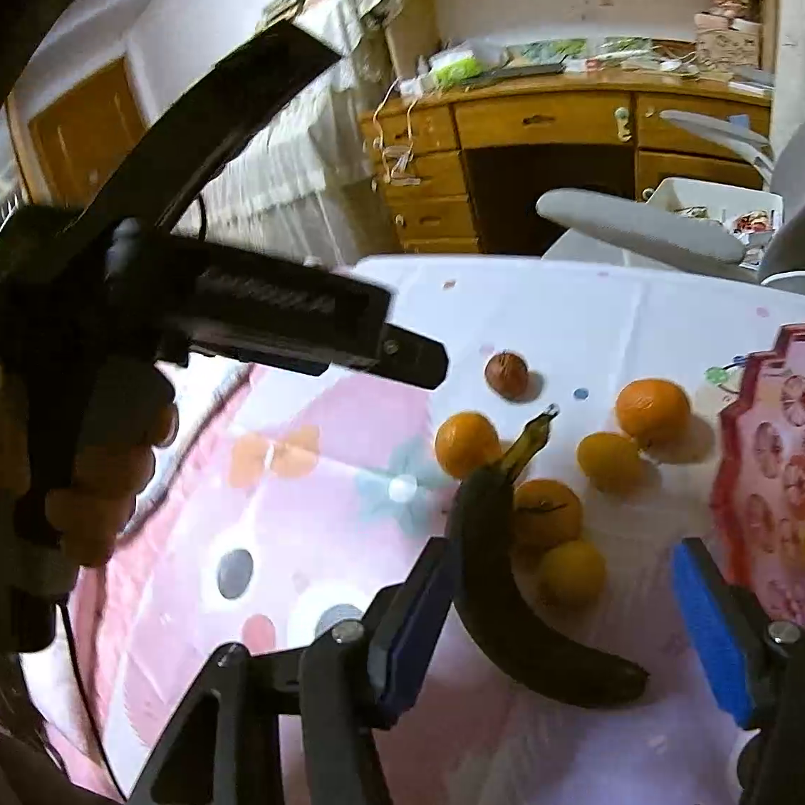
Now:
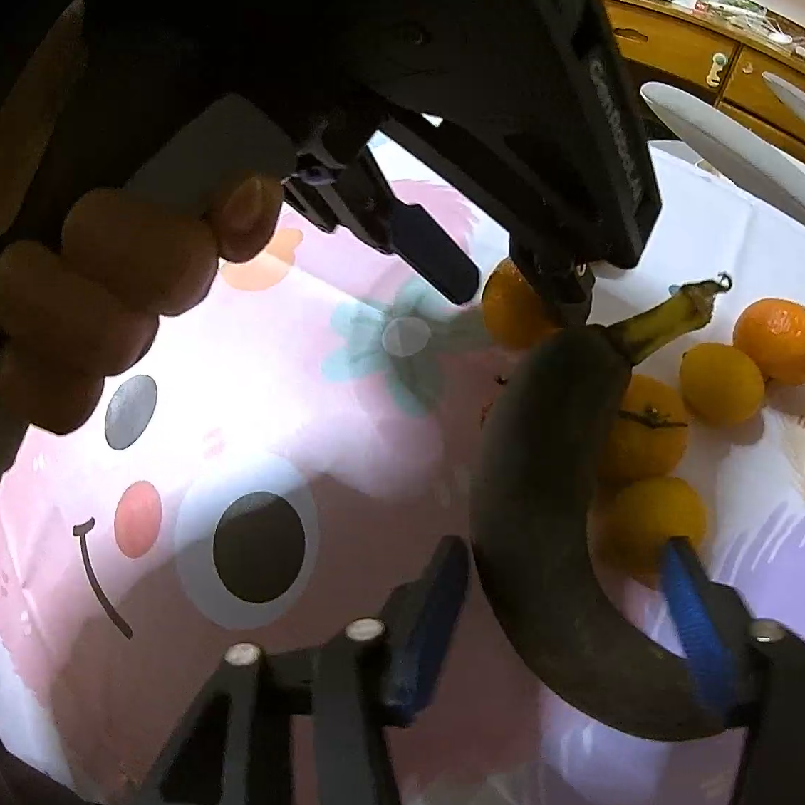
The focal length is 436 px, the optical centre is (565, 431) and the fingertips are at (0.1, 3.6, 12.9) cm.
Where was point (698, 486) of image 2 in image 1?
[605, 539]
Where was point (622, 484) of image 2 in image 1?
[542, 552]
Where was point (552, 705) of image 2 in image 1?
[524, 702]
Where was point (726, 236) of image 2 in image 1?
[621, 323]
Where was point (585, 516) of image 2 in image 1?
[513, 580]
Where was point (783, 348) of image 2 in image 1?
[641, 420]
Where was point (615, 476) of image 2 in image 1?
[536, 548]
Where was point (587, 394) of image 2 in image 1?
[484, 511]
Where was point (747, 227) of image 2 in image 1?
[641, 303]
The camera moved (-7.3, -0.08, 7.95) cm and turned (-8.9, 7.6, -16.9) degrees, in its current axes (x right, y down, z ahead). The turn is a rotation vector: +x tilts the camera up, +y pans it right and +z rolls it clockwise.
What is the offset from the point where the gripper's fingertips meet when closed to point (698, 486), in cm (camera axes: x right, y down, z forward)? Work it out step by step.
Same point in image 1: (605, 539)
Lens distortion: small
Without the rotation = (605, 539) rotated by (8.9, -7.6, 16.9) degrees = (525, 468)
Shift in x = 525 - 698 = -173 px
Pixels from centre = 525 - 565 = -40 px
Depth = (focal length * move right - pixels from centre * move ahead) / shift = (436 * (-7.3) - (-40) * 7.95) / (-173) = (-3182.8 - (-318)) / (-173) = -2864.8 / (-173) = 16.6 cm
Right of the camera: about 5.3 cm
Down from the camera: about 2.2 cm
Offset = (right, down, depth) - fingertips = (5.3, 2.2, 16.6) - (0.1, 3.6, 12.9) = (5.2, -1.4, 3.7) cm
Between the fingers? no
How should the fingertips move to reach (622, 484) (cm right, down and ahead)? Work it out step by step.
Same point in image 1: (542, 552)
Lens distortion: small
Without the rotation = (542, 552) rotated by (8.9, -7.6, 16.9) degrees = (461, 464)
Shift in x = 461 - 622 = -161 px
Pixels from centre = 461 - 565 = -104 px
Depth = (focal length * move right - pixels from centre * move ahead) / shift = (436 * (-7.3) - (-104) * 7.95) / (-161) = (-3182.8 - (-826.8)) / (-161) = -2356 / (-161) = 14.6 cm
Right of the camera = (x - centre x) * depth / focal length = (622 - 565) * 14.6 / 436 = 1.9 cm
Down from the camera = (y - centre y) * depth / focal length = (484 - 431) * 14.6 / 436 = 1.8 cm
Offset = (right, down, depth) - fingertips = (1.9, 1.8, 14.6) - (0.1, 3.6, 12.9) = (1.8, -1.8, 1.7) cm
Between the fingers? no
